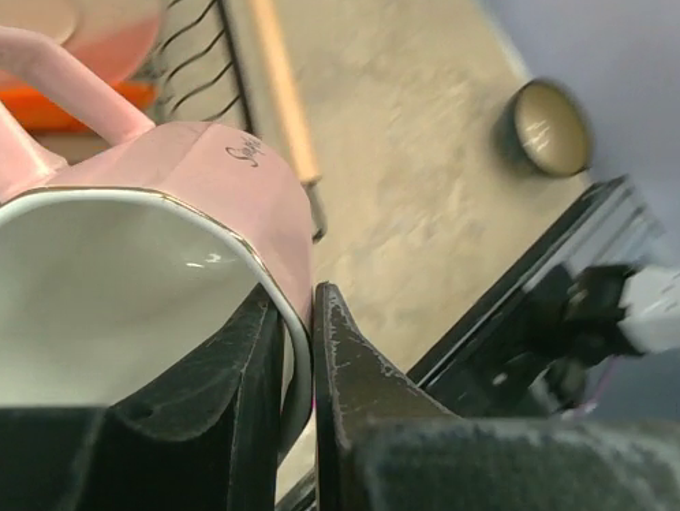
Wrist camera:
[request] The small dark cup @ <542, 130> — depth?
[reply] Around 70 centimeters.
